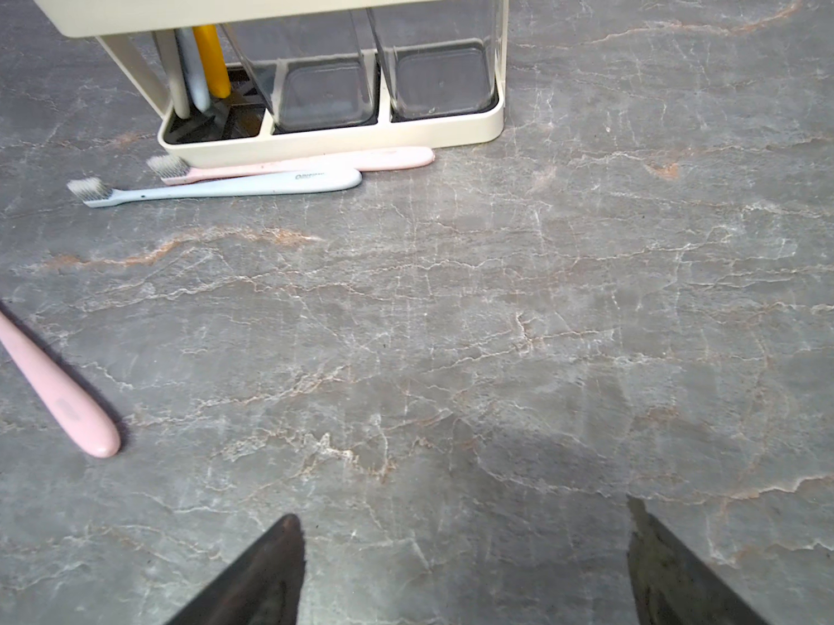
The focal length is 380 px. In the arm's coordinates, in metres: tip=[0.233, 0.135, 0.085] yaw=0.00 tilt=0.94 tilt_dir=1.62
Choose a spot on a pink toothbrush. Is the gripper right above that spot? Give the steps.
Pink toothbrush: at (34, 358)
Spot straight below the gripper: (476, 538)
Gap right in the image ≈ -0.235 m
Gap up in the image ≈ 0.077 m
Image right, in the arm's axes = (cos(yaw), sin(yaw)) = (cos(0.00), sin(0.00)) = (1.000, 0.000)
Image up, in the arm's axes = (-sin(yaw), cos(yaw)) = (0.000, 1.000)
Move = gap right × image right + gap up × image up = -0.235 × (1.000, 0.000) + 0.077 × (0.000, 1.000) = (-0.235, 0.077) m
New position = tip + move = (0.233, 0.135) + (-0.235, 0.077) = (-0.002, 0.212) m
Distance to move = √((-0.235)² + 0.077²) = 0.247 m
Lined up (within 0.02 m)? 0.247 ≥ 0.02, so no
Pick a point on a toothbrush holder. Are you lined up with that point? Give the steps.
Toothbrush holder: at (330, 135)
Spot straight below the gripper: (476, 538)
Gap right in the image ≈ -0.092 m
Gap up in the image ≈ 0.216 m
Image right, in the arm's axes = (cos(yaw), sin(yaw)) = (cos(0.00), sin(0.00)) = (1.000, 0.000)
Image up, in the arm's axes = (-sin(yaw), cos(yaw)) = (0.000, 1.000)
Move = gap right × image right + gap up × image up = -0.092 × (1.000, 0.000) + 0.216 × (0.000, 1.000) = (-0.092, 0.216) m
New position = tip + move = (0.233, 0.135) + (-0.092, 0.216) = (0.141, 0.351) m
Distance to move = √((-0.092)² + 0.216²) = 0.235 m
Lined up (within 0.02 m)? 0.235 ≥ 0.02, so no
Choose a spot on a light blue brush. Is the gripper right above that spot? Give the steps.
Light blue brush: at (227, 188)
Spot straight below the gripper: (476, 538)
Gap right in the image ≈ -0.159 m
Gap up in the image ≈ 0.186 m
Image right, in the arm's axes = (cos(yaw), sin(yaw)) = (cos(0.00), sin(0.00)) = (1.000, 0.000)
Image up, in the arm's axes = (-sin(yaw), cos(yaw)) = (0.000, 1.000)
Move = gap right × image right + gap up × image up = -0.159 × (1.000, 0.000) + 0.186 × (0.000, 1.000) = (-0.159, 0.186) m
New position = tip + move = (0.233, 0.135) + (-0.159, 0.186) = (0.074, 0.321) m
Distance to move = √((-0.159)² + 0.186²) = 0.245 m
Lined up (within 0.02 m)? 0.245 ≥ 0.02, so no
